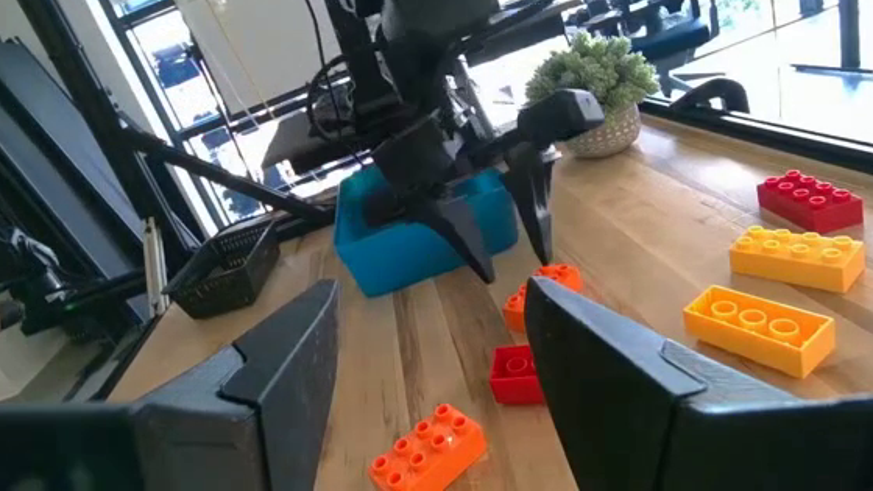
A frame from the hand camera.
**Swinging the camera to the left, is the orange block at (777, 334) lost from view later or earlier than the middle of the current shot?**
earlier

**Working left-to-right across the frame, which of the orange brick at (808, 259) and the red block at (516, 390) gets handled last, the red block at (516, 390) or the orange brick at (808, 259)?**
the orange brick

**Suppose someone at the camera is told the red block at (516, 390) is leftward of the orange brick at (808, 259). Were they told the truth?**
yes

**Which of right or left would make the claim 'the orange block at (777, 334) isn't on the gripper's ___' a lie, judging by the camera view?**
right

